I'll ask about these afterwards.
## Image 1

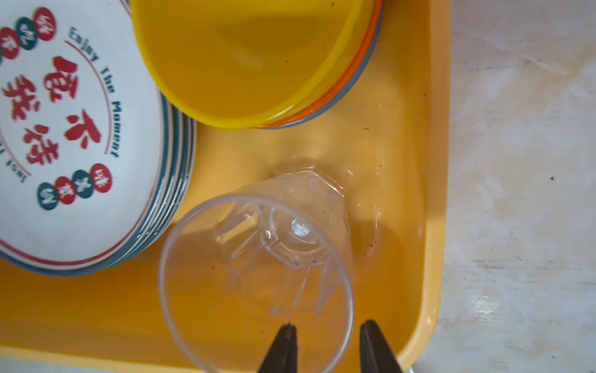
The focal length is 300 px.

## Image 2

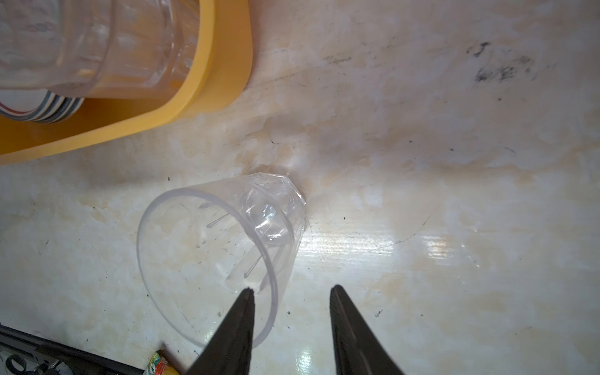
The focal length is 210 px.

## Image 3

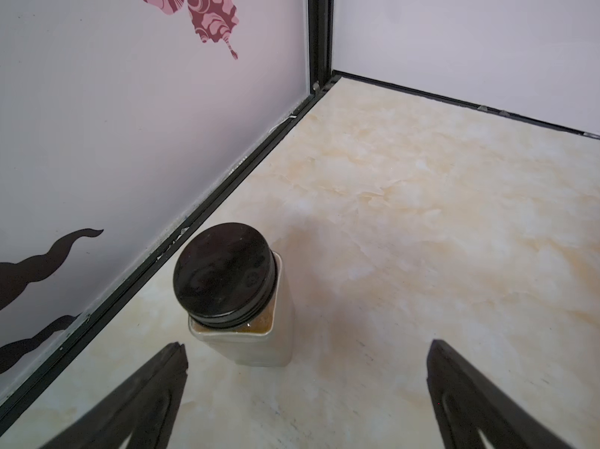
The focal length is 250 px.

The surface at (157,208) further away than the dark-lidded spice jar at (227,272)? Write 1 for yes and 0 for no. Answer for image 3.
1
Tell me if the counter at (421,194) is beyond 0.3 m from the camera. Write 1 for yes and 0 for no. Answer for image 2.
0
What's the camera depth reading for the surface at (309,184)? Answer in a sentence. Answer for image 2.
Seen from the camera, the surface at (309,184) lies at a depth of 0.171 m.
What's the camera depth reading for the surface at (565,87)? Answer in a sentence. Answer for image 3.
The estimated depth of the surface at (565,87) from the camera is 0.305 m.
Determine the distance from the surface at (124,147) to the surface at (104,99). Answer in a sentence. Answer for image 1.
The Euclidean distance from the surface at (124,147) to the surface at (104,99) measures 0.030 m.
